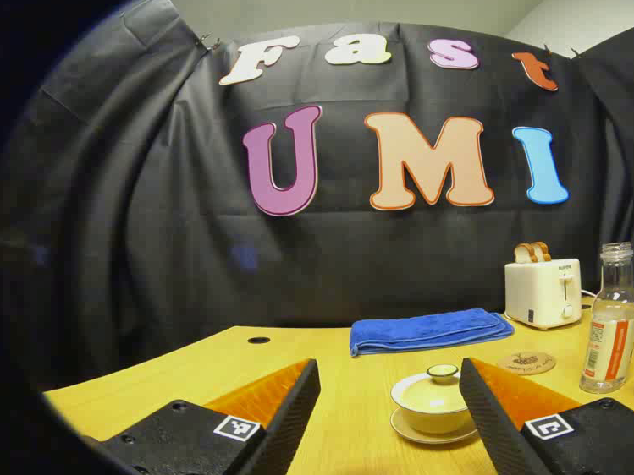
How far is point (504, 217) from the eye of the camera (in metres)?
0.596

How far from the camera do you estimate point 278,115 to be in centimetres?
76.4

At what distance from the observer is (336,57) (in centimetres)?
74.6

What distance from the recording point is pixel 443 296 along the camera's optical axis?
2.052 ft

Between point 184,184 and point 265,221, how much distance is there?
0.296m

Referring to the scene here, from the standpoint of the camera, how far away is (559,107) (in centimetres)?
55.0

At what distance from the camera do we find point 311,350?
505 millimetres

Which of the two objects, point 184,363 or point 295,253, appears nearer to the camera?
point 184,363

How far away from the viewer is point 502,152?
60.5cm

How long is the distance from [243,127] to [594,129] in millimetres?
1242

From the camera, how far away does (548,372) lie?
20.8 centimetres

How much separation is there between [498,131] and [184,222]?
0.968 m

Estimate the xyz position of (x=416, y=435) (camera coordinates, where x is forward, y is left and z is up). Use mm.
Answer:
(153, -67, -184)

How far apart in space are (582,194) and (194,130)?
1.272 meters

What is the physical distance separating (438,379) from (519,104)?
0.930m

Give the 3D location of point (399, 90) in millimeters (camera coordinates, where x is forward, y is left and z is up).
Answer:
(687, -217, 513)

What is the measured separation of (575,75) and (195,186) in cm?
151.1

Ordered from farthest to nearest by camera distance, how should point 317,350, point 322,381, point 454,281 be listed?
point 454,281
point 317,350
point 322,381

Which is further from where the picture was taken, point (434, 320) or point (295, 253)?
point (295, 253)

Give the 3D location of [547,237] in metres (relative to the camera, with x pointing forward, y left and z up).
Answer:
(0.558, -0.636, 0.007)

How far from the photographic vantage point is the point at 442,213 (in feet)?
2.090

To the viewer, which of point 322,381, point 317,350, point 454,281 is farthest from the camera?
point 454,281

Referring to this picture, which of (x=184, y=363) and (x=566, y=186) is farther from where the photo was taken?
(x=566, y=186)
